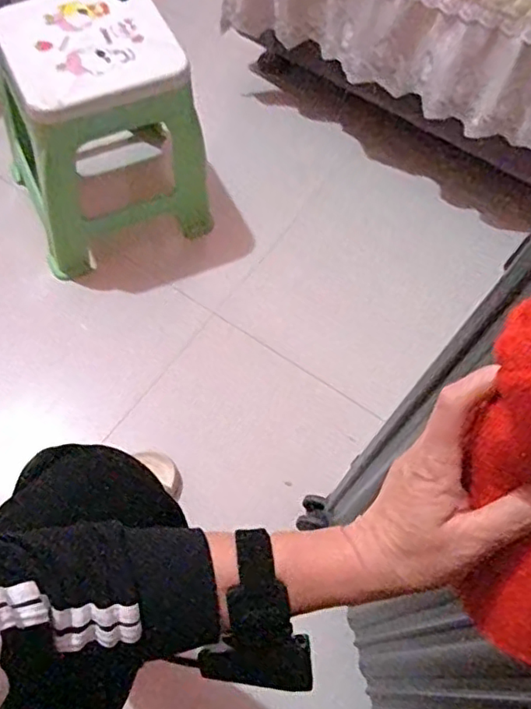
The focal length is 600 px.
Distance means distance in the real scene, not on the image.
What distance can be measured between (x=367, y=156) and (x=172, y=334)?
582 mm

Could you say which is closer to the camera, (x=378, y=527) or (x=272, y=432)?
(x=378, y=527)

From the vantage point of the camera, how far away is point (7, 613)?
26.1 cm

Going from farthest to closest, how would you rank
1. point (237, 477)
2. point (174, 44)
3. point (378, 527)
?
point (237, 477) > point (174, 44) > point (378, 527)

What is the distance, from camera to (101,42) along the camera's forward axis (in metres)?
0.888

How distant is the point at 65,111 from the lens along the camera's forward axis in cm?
82.3

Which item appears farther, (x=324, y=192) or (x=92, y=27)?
(x=324, y=192)

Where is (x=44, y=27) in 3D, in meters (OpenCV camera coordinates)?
(-0.327, -0.461, 0.884)

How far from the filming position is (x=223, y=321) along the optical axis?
993mm

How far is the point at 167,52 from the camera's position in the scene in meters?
0.873

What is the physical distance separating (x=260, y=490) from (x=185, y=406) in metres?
0.184

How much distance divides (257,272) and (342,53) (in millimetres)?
393

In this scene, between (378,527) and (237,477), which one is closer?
(378,527)

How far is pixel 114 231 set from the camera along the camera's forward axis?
103.5 cm

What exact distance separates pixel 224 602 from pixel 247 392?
66.1 cm

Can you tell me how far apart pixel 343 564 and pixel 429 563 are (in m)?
0.045

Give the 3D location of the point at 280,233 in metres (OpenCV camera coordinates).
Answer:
(0.014, -0.208, 1.141)

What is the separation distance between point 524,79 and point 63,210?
0.713 meters

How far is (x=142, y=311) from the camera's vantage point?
3.347 feet

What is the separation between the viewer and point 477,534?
0.321 meters

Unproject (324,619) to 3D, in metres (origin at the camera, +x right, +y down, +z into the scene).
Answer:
(0.070, 0.348, 0.759)

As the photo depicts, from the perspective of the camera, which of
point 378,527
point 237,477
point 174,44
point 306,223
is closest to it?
point 378,527

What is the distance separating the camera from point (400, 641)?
0.604 metres
